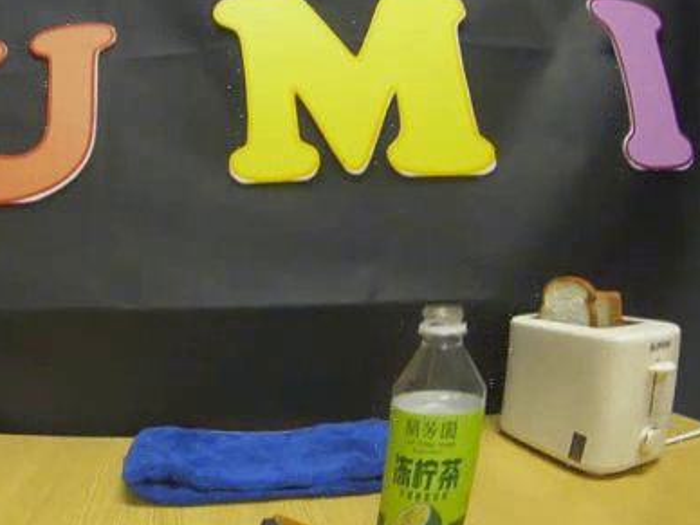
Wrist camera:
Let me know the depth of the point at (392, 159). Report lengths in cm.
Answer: 71.5 centimetres.
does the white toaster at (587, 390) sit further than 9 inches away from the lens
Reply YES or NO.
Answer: YES.
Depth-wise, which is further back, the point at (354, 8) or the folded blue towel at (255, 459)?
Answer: The point at (354, 8).
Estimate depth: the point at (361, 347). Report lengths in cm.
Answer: 69.7 centimetres.
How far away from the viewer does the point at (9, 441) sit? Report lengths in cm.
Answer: 57.9 centimetres.
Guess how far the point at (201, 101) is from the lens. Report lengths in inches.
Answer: 27.3 inches.
